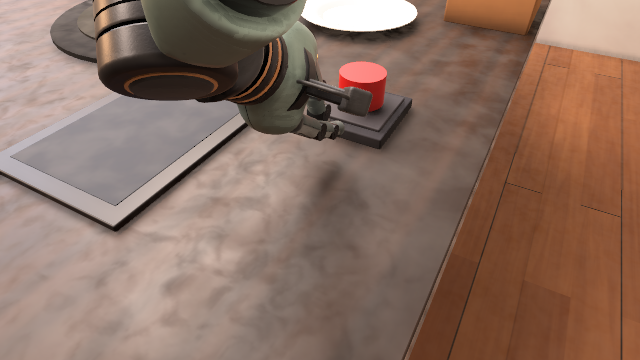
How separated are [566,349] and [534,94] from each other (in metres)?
1.436

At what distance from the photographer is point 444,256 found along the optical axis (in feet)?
1.218

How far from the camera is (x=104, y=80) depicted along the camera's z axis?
0.207 meters

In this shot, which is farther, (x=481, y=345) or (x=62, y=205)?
(x=481, y=345)

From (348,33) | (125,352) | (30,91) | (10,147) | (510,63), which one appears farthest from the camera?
(348,33)

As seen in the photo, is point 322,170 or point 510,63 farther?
point 510,63

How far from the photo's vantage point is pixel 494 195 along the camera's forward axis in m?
1.576

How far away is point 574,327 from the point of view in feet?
3.821

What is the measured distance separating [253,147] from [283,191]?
0.086 metres

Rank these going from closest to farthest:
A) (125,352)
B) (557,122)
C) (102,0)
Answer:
(102,0)
(125,352)
(557,122)

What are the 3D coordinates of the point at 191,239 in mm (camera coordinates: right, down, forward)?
(-115, 53, 384)

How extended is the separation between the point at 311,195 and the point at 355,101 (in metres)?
0.154

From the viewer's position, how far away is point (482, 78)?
0.631 metres

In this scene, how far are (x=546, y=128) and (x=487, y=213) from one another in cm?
69.6

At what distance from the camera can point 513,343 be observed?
1127 millimetres

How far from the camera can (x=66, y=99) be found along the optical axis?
57.4 cm

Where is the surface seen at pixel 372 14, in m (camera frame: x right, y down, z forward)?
(0.101, -0.317, 0.823)

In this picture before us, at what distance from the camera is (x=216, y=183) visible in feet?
1.455

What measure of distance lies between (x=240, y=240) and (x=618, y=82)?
2.576 meters

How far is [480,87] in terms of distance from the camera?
23.99 inches

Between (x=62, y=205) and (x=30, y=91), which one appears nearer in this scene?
(x=62, y=205)

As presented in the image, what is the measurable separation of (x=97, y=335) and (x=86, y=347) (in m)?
0.010

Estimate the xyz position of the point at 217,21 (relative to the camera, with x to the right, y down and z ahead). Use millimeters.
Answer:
(-38, -59, 160)
